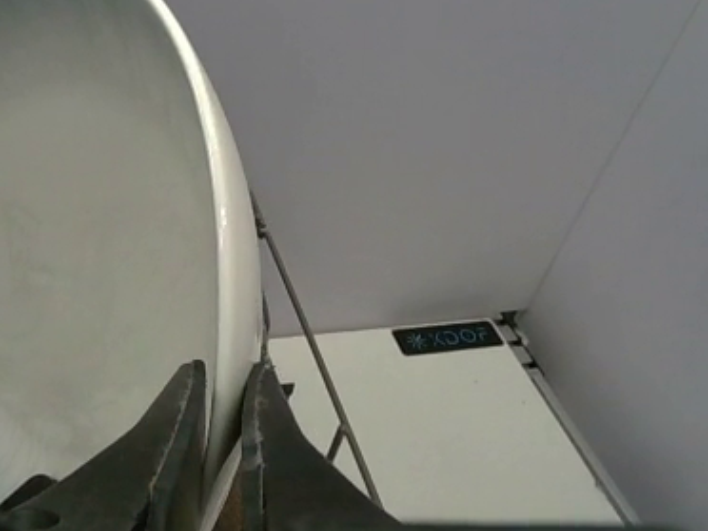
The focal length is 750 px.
Between the surface at column 478, row 476 and the surface at column 318, row 6, the lens is nearest to the surface at column 318, row 6.
From where the picture was taken, the surface at column 432, row 94 is about 57 centimeters away.
Straight-line distance, the surface at column 429, row 158 to the surface at column 688, row 126: 20 centimeters.
Between the surface at column 448, row 18 and the surface at column 590, row 141, the more distant from the lens is the surface at column 590, row 141.
Along the camera's viewing axis, the surface at column 688, row 126 is 62 centimeters out.
Measured from the camera, the surface at column 429, row 158 is 61 centimeters away.
